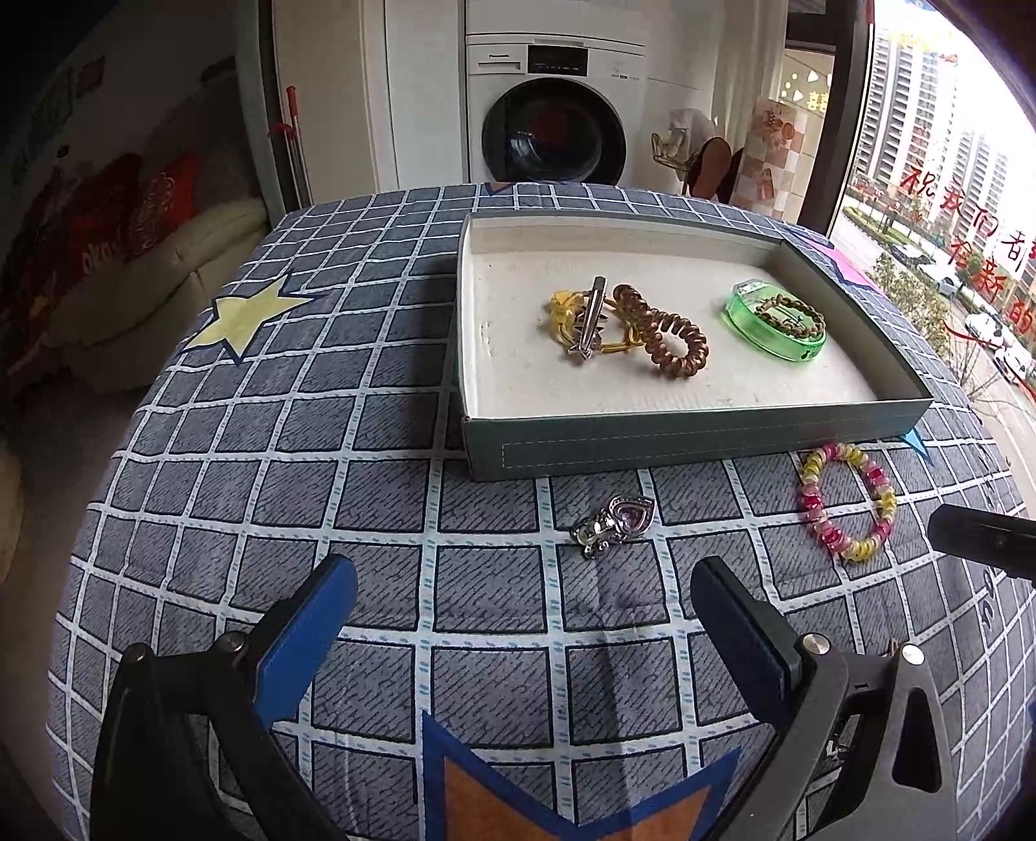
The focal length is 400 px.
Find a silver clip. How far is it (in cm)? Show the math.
Position in the image: (623, 518)
Edge pixels: (605, 505), (625, 542)
Span in pixels = sqrt((625 - 605)^2 + (542 - 505)^2) = 42 px
True span: about 1.6 cm
Distance = focal length * true span / span in pixels = 400 * 1.6 / 42 = 15.2 cm
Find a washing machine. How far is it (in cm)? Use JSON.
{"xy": [555, 106], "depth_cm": 90.9}
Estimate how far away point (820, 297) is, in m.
0.249
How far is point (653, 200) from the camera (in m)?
0.398
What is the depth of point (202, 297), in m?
0.724
